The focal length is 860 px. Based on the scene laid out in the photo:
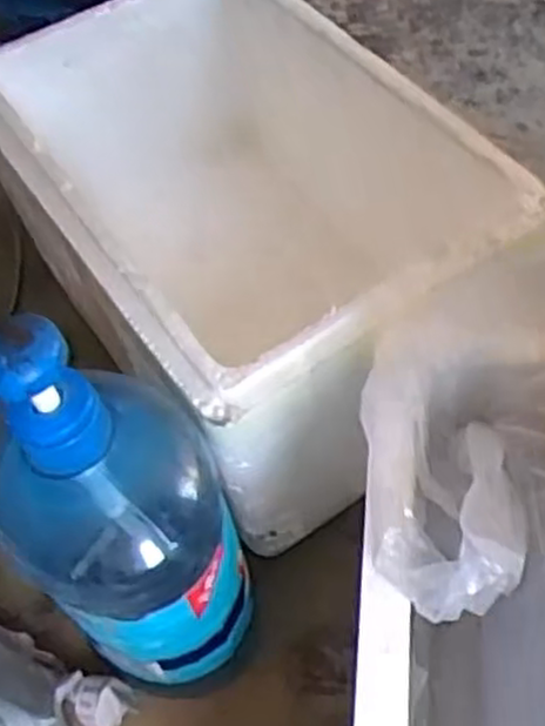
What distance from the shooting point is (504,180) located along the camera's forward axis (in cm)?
44.0

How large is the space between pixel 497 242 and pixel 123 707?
0.31m

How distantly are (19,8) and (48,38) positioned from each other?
0.26m

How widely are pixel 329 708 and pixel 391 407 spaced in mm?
207

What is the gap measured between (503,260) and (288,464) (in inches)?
5.93

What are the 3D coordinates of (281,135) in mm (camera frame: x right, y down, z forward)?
(7, -174, 650)

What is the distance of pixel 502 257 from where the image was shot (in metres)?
0.42

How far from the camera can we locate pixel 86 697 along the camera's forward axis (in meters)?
0.47

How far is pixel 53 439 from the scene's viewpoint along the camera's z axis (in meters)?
0.33

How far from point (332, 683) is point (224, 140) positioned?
1.316 feet

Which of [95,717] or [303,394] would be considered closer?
[303,394]

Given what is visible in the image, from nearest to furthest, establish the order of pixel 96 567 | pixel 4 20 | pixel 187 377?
pixel 96 567 < pixel 187 377 < pixel 4 20

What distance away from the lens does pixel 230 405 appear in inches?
15.35

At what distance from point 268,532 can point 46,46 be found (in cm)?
33.9

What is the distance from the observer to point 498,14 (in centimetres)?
80.1

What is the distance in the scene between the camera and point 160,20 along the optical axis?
22.92 inches

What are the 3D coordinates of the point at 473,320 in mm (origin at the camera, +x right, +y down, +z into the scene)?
(96, -20, 403)

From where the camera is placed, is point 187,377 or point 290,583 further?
point 290,583

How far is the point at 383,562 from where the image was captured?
32.1cm

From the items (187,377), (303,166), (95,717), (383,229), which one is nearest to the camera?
(187,377)

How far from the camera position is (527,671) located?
30.2 cm

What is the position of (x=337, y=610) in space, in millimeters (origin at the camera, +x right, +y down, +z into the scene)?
(38, 143, 510)

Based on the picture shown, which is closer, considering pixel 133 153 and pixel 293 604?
pixel 293 604
